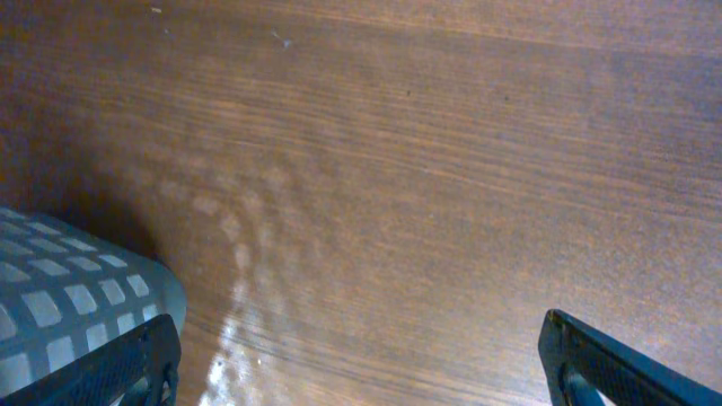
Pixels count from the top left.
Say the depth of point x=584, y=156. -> 243 millimetres.
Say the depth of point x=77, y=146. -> 334 millimetres.
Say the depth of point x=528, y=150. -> 251 millimetres.
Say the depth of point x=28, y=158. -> 346 millimetres.
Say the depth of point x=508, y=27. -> 252 millimetres.
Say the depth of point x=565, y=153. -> 246 millimetres.
